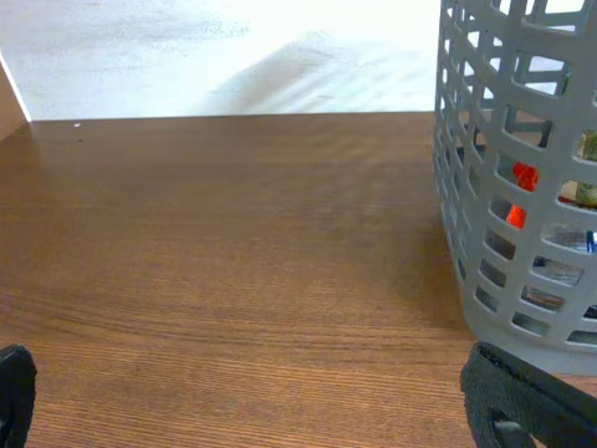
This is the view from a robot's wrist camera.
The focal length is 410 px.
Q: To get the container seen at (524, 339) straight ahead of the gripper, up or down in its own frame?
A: Down
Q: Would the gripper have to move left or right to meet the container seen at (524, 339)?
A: Right
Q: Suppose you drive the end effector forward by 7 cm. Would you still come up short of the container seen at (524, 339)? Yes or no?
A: Yes
